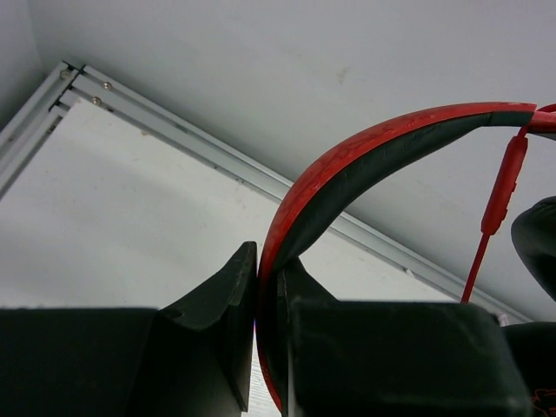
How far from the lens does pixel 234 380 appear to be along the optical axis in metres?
0.08

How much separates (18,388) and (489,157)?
507 mm

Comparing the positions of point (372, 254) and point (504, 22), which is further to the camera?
point (372, 254)

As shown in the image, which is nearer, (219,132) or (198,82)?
(198,82)

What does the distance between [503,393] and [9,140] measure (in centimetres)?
53.3

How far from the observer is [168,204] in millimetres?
463

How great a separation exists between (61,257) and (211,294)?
0.38m

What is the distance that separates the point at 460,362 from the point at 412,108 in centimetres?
42.4

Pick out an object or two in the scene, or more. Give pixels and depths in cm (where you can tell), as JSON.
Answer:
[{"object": "metal rail", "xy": [200, 152], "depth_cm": 51.5}, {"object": "inline remote", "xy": [501, 184]}]

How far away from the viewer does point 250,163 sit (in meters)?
0.56

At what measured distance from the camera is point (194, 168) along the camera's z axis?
49.3 centimetres

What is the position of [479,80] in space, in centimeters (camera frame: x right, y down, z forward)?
(20.8, -13.9, 35.1)

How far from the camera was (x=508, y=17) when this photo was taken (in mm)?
294

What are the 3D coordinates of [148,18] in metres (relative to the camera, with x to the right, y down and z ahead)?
(-0.158, -0.233, 0.403)

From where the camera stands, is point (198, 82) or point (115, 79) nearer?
point (198, 82)

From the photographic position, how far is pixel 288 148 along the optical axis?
537mm

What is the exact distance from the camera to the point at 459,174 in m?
0.48

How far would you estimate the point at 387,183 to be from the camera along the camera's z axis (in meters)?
0.54
